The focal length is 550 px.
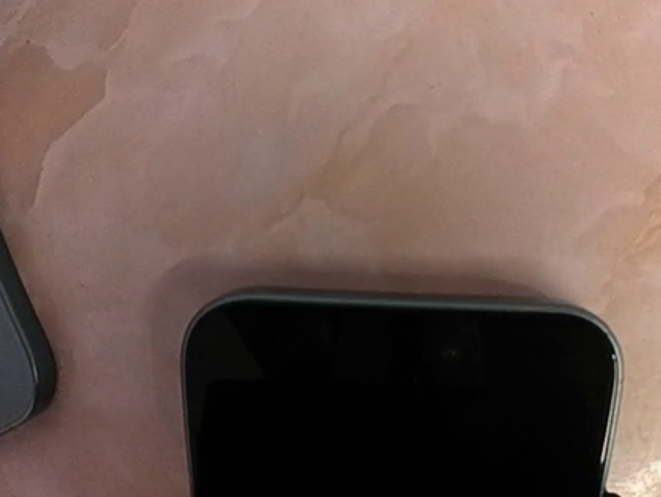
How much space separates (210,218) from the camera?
0.095m

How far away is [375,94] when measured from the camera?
90 millimetres

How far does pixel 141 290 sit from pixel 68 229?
0.020 meters

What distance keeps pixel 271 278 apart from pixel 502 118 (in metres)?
0.047

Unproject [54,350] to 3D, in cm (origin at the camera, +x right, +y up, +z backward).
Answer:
(-5.6, -2.0, -10.1)

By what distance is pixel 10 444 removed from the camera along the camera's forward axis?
104 mm

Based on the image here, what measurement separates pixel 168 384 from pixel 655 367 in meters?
0.090

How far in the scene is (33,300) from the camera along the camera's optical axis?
101 mm

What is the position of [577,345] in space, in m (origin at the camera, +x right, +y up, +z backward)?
(0.037, -0.015, -0.077)

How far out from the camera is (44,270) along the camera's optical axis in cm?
10.0

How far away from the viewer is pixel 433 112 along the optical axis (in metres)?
0.089

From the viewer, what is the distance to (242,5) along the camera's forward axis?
9.2cm

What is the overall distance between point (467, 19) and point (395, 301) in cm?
4.9

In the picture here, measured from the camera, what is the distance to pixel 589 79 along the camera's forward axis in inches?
3.36

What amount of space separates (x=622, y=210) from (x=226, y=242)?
69 mm

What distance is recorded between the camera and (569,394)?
7.8 centimetres

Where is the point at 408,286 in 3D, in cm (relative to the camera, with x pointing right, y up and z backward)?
(1.3, -0.6, -9.2)

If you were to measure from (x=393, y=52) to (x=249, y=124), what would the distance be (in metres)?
0.027
